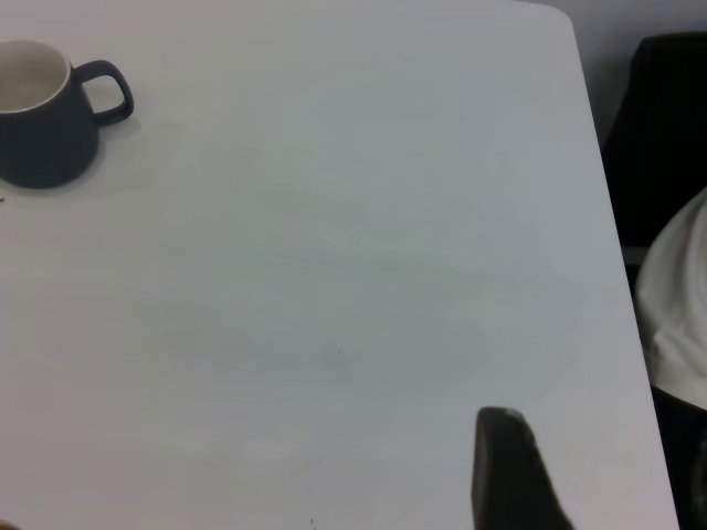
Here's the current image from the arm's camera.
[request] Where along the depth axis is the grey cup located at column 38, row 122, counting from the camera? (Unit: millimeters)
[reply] 495 mm
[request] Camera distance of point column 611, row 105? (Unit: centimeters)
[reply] 84.8 cm
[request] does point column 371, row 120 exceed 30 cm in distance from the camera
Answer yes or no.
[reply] Yes
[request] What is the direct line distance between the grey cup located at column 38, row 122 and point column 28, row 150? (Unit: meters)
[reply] 0.031 m
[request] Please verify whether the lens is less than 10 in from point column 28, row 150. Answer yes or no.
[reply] No
